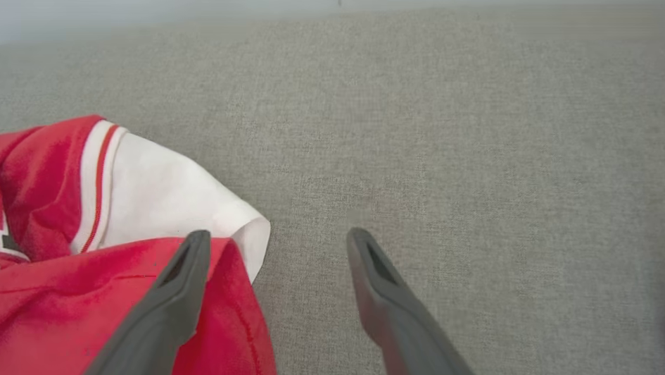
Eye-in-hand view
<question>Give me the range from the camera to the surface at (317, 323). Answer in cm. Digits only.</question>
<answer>17.3</answer>
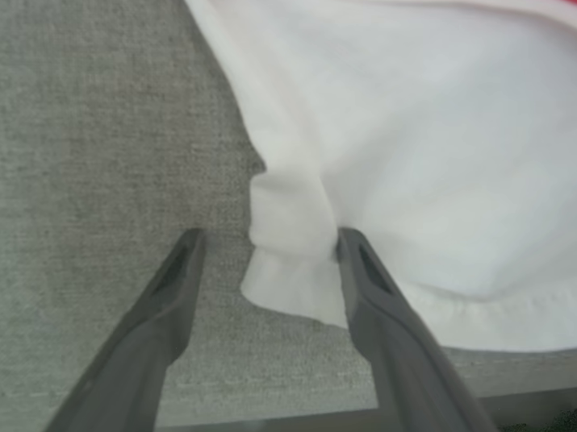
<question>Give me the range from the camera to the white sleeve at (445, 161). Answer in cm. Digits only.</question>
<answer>9.6</answer>
